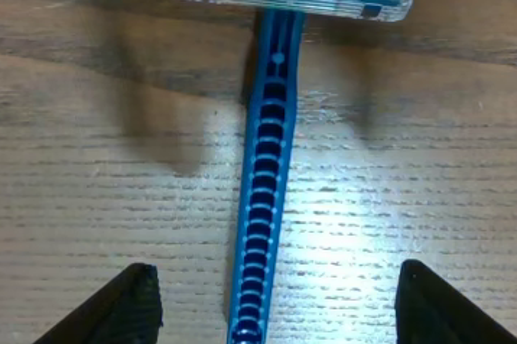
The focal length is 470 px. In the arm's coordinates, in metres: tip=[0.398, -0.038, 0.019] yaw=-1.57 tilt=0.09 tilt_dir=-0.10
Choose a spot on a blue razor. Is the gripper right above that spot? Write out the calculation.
Blue razor: at (264, 191)
Spot straight below the gripper: (260, 229)
Gap right in the image ≈ 0.001 m
Gap up in the image ≈ 0.011 m
Image right, in the arm's axes = (cos(yaw), sin(yaw)) = (cos(-1.57), sin(-1.57)) = (0.001, -1.000)
Image up, in the arm's axes = (-sin(yaw), cos(yaw)) = (1.000, 0.001)
Move = gap right × image right + gap up × image up = 0.001 × (0.001, -1.000) + 0.011 × (1.000, 0.001) = (0.011, -0.001) m
New position = tip + move = (0.398, -0.038) + (0.011, -0.001) = (0.409, -0.039) m
Distance to move = √(0.011² + (-0.001)²) = 0.011 m
Lined up (within 0.02 m)? 0.011 < 0.02, so yes
